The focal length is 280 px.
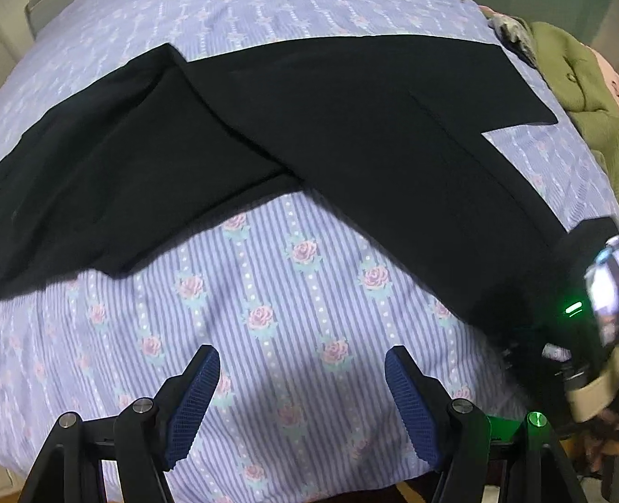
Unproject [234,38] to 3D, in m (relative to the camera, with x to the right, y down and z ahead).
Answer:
(-0.105, -0.315, 0.320)

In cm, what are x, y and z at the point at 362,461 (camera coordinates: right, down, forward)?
(4.7, 17.6, 19.0)

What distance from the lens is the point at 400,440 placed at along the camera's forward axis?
0.638 ft

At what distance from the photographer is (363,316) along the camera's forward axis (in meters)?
0.22

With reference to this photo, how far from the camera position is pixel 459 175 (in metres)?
0.24

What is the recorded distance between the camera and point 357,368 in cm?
21.0

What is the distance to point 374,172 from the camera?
0.785 feet

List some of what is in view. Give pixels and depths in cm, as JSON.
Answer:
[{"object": "bed", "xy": [282, 286], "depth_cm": 23.0}, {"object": "black pants", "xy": [260, 124], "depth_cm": 24.4}]

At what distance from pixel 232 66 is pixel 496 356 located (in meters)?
0.42

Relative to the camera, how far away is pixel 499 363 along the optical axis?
20.6 cm

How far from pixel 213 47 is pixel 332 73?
18.6cm

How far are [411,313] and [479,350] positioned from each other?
3.04 inches

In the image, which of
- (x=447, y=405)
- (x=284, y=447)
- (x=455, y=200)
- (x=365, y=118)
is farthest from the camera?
(x=365, y=118)

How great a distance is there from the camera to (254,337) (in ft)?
0.71

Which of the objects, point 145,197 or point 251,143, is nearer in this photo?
point 145,197

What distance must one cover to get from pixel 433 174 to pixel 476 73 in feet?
0.80

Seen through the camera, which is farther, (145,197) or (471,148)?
(471,148)

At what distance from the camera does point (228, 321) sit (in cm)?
22.0
